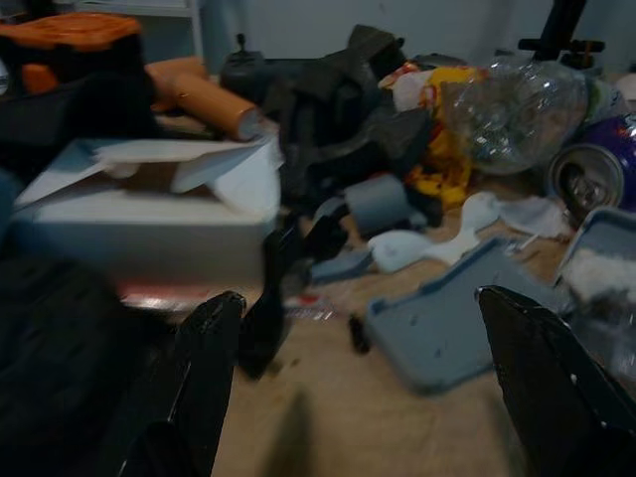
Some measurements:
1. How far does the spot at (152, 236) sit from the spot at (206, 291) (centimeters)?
3.6 cm
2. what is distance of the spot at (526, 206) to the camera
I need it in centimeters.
27.6 cm
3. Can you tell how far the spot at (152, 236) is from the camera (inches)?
6.9 in
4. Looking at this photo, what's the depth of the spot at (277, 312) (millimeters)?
180 mm
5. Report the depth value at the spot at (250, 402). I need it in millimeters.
152 mm
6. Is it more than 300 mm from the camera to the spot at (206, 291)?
nope
